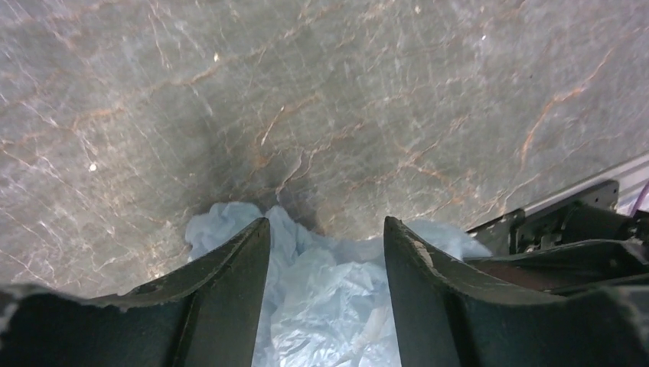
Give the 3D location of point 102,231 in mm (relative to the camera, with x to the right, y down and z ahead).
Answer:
(-151, 31, 218)

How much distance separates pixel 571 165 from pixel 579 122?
53 millimetres

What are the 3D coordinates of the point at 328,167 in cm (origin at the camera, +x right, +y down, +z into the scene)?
(-0.1, -1.5, 27.4)

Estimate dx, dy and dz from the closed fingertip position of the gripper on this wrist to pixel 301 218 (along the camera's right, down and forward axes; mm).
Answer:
(-21, 9, 125)

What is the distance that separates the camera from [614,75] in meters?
0.401

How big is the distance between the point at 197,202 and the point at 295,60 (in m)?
0.126

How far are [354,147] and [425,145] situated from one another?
7.5 cm

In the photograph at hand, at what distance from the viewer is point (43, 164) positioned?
197 mm

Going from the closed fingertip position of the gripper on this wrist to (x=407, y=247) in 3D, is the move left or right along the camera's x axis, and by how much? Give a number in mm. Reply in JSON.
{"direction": "right", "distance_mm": 27}

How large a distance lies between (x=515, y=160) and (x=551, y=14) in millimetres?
153

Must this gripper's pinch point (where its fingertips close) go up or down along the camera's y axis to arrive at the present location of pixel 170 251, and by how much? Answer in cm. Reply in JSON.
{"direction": "down", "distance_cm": 3.0}

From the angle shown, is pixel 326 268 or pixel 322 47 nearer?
pixel 326 268

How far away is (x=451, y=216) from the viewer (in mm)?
344

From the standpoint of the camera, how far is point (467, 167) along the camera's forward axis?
337 millimetres

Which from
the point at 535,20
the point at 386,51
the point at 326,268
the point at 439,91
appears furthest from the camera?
the point at 535,20

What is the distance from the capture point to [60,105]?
19.4cm

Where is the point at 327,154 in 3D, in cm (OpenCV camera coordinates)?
(-0.1, -2.4, 27.1)

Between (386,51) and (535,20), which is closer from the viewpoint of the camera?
(386,51)

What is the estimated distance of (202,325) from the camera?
2.80 inches

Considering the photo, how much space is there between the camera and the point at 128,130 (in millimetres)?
210

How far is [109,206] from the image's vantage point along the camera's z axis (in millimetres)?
216

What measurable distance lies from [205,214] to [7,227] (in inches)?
4.42

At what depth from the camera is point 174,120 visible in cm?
22.0

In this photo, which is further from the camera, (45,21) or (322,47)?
(322,47)

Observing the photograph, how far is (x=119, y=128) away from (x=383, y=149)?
0.200 metres

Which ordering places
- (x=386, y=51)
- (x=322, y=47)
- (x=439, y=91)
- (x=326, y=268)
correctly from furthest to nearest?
1. (x=439, y=91)
2. (x=386, y=51)
3. (x=322, y=47)
4. (x=326, y=268)

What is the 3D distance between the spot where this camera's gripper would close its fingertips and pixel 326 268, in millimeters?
29
